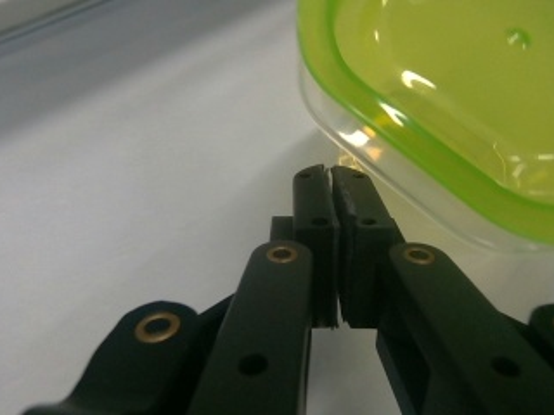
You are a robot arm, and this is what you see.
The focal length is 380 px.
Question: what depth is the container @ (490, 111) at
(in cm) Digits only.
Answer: 15

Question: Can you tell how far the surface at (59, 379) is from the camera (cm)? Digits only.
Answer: 10

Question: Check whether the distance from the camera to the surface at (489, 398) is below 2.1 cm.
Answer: No

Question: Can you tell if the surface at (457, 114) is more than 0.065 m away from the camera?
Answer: Yes

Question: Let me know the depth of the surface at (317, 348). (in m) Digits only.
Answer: 0.11

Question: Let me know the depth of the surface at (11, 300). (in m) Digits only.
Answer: 0.11

